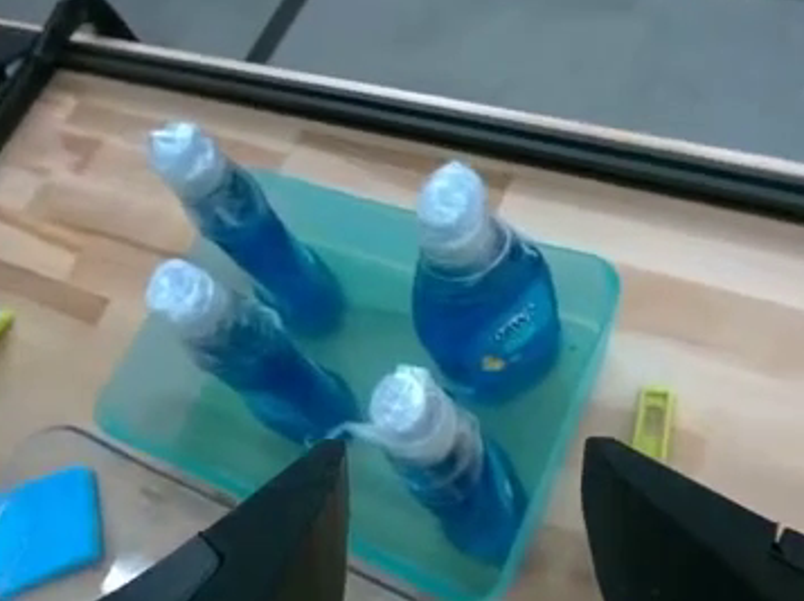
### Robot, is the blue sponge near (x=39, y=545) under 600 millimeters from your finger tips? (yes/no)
Yes

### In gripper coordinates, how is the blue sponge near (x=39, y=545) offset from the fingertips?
245 millimeters left, then 217 millimeters down, then 287 millimeters forward

